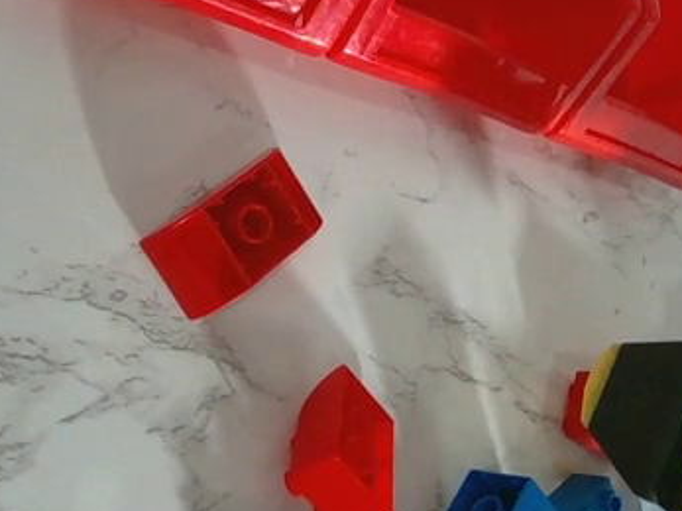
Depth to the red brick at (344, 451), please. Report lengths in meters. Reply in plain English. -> The distance between the camera and the red brick at (344, 451) comes out to 0.260 m.
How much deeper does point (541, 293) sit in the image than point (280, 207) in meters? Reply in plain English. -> The depth of point (541, 293) exceeds that of point (280, 207) by 0.108 m.
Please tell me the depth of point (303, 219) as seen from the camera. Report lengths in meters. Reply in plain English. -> Along the camera's viewing axis, point (303, 219) is 0.267 m out.
